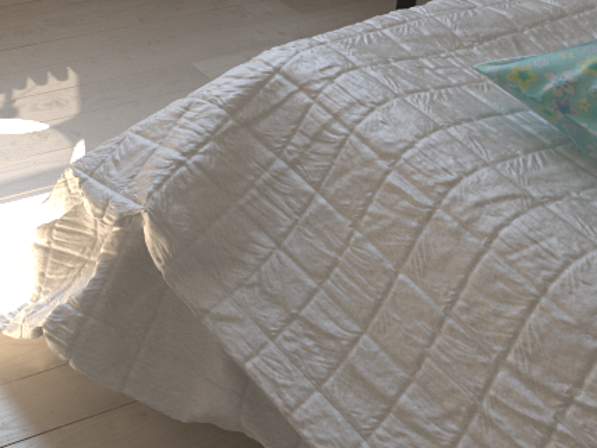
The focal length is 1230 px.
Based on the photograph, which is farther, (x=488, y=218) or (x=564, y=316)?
(x=488, y=218)

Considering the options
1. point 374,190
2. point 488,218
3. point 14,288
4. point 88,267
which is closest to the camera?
point 488,218

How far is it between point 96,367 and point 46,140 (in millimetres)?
840

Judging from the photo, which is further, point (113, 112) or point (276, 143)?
point (113, 112)

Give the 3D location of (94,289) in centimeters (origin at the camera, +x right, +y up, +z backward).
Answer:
(-26, -8, -157)

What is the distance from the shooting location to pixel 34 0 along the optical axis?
9.36 ft

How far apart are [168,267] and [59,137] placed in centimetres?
89

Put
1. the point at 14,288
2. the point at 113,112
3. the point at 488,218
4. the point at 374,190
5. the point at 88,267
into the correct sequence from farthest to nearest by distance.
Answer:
the point at 113,112 > the point at 14,288 > the point at 88,267 > the point at 374,190 > the point at 488,218

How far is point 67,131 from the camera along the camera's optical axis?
234 centimetres

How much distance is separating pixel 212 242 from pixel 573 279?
0.46 metres

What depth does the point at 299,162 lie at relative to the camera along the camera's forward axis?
1502mm

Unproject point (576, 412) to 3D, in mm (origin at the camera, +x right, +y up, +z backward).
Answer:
(248, -166, -1190)

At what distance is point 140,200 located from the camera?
1.53 metres

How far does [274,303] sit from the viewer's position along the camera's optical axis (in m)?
1.46

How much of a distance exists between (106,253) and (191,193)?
0.54 ft

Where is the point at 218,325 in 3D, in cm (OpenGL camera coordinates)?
(-9, -12, -146)

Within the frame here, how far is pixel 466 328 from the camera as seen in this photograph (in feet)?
4.25

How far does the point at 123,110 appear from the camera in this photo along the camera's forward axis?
243 cm

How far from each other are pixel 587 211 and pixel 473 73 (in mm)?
309

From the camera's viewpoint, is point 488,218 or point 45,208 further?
point 45,208

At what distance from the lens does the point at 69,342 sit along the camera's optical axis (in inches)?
61.6

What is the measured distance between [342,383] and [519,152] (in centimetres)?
31

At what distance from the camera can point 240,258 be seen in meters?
1.50
